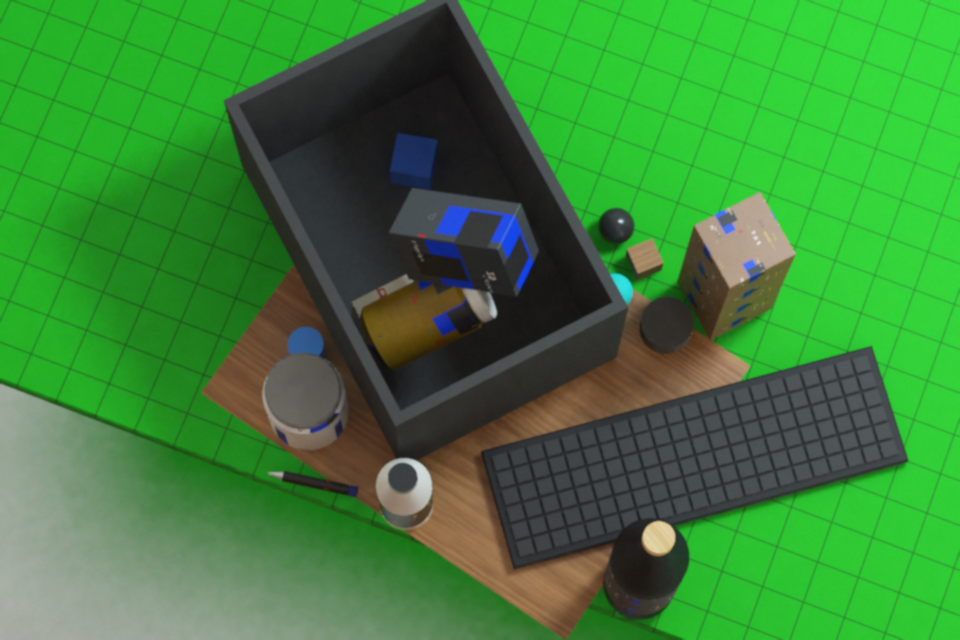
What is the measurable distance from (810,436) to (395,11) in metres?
0.657

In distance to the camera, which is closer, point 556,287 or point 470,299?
point 470,299

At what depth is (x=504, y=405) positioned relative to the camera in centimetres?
275.5

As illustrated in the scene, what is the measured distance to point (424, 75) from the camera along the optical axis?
9.389 ft

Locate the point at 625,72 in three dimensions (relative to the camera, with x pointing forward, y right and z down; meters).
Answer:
(2.899, 0.160, -0.273)

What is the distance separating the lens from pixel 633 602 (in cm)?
264.2

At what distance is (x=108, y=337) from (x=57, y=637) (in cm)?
71.6

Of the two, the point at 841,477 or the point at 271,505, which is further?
the point at 271,505

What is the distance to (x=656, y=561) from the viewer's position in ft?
8.246

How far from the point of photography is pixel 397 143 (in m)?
2.829

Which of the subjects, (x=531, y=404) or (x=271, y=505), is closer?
(x=531, y=404)

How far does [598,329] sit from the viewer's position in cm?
263.5

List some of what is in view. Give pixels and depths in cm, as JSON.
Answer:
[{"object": "bottle", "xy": [645, 568], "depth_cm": 253.7}, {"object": "cap", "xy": [666, 325], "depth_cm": 279.9}]

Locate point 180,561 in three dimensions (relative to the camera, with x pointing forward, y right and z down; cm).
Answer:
(342.9, -39.1, 31.5)

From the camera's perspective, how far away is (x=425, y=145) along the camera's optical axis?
2.829 meters

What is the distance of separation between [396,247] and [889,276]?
1.874 ft

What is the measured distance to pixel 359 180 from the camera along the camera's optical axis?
9.398ft

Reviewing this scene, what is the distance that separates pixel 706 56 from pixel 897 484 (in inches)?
20.35
